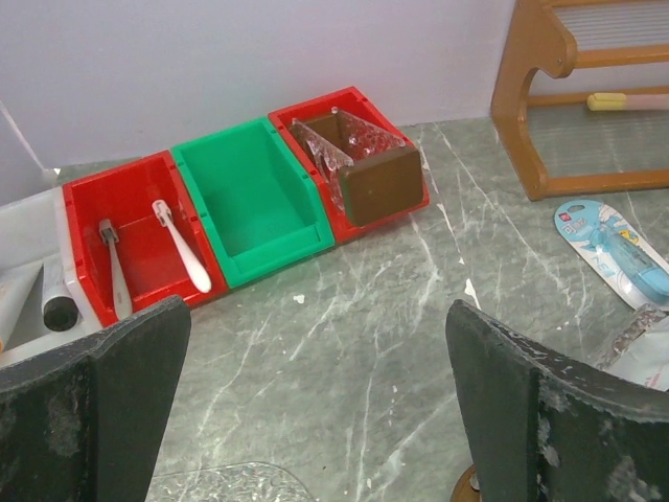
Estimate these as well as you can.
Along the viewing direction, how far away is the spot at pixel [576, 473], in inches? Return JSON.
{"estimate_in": 2.7}
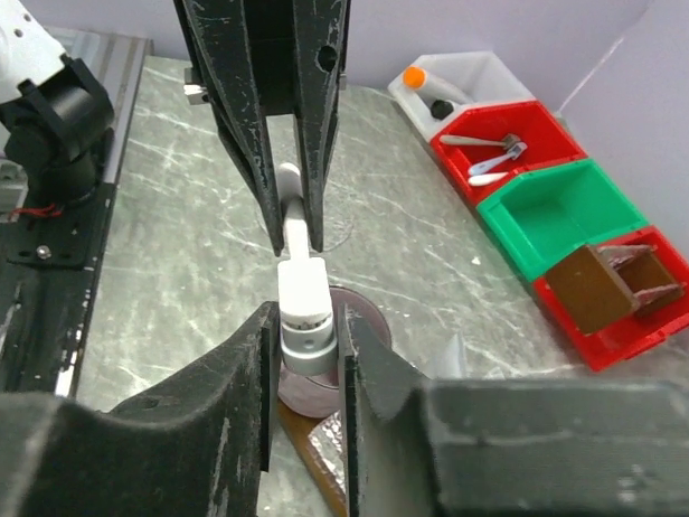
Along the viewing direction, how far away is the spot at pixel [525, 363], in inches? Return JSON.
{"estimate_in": 21.6}
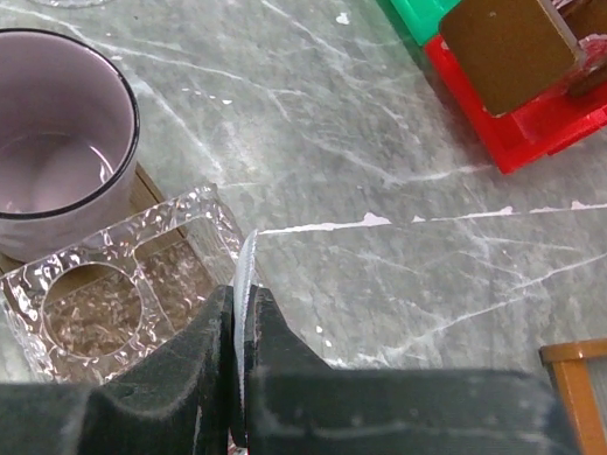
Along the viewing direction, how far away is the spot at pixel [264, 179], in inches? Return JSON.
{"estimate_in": 13.9}
